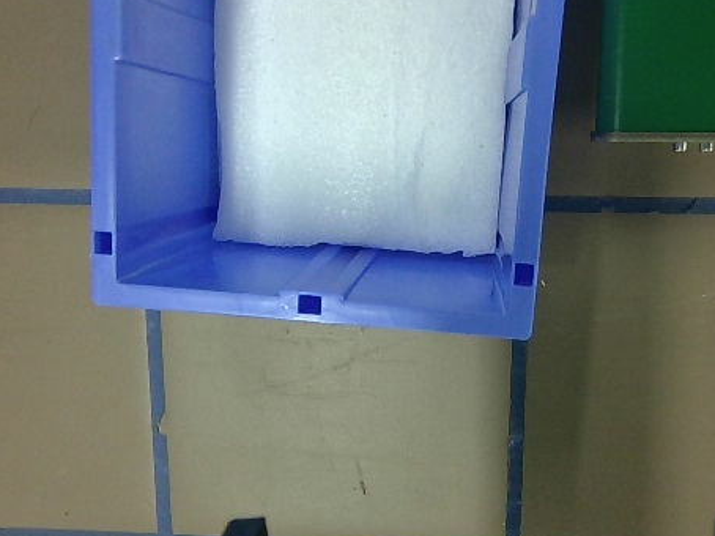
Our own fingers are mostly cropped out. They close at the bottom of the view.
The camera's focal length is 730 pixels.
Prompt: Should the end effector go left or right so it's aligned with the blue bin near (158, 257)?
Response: left

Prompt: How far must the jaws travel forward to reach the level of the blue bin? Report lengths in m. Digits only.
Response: 0.209

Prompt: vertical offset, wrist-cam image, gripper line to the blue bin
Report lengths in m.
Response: 0.041 up

